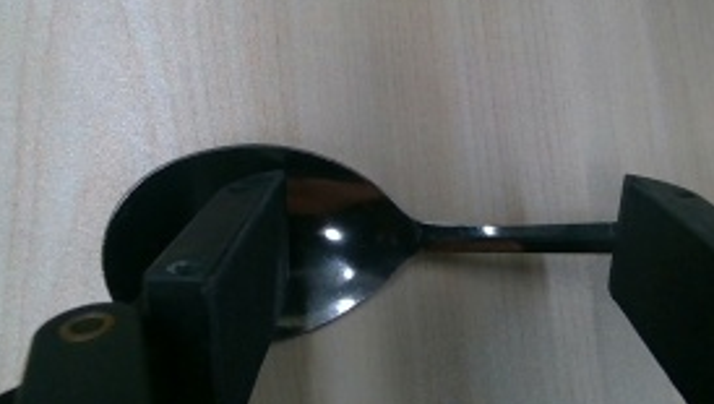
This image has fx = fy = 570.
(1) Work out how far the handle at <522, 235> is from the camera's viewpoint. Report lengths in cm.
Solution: Approx. 11.3 cm
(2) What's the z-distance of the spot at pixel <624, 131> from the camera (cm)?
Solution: Approx. 12.2 cm
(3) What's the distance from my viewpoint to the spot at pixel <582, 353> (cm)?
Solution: Approx. 11.8 cm
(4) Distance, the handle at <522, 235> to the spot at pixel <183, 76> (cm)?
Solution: Approx. 7.3 cm
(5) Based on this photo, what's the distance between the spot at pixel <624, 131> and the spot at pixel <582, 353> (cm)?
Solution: Approx. 4.9 cm
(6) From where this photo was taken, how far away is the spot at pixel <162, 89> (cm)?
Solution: Approx. 11.0 cm
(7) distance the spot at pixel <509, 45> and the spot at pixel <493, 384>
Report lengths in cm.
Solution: Approx. 7.1 cm
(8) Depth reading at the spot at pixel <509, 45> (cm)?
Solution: Approx. 11.9 cm
